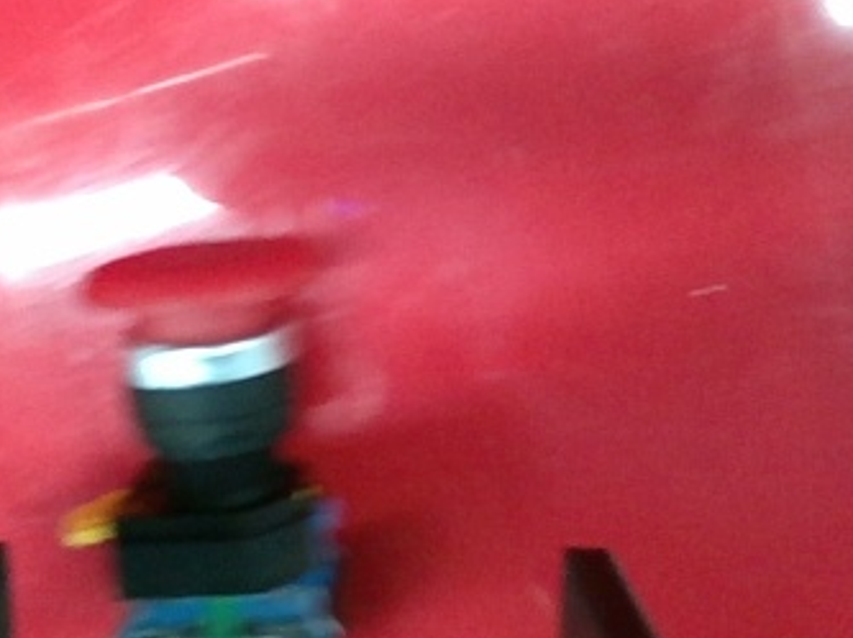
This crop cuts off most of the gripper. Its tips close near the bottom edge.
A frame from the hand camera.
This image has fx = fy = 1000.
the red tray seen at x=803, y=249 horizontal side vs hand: right
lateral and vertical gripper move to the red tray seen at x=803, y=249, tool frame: right: 9.3 centimeters; up: 5.8 centimeters
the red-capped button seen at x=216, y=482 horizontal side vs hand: left
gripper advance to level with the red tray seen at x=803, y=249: 2.1 centimeters
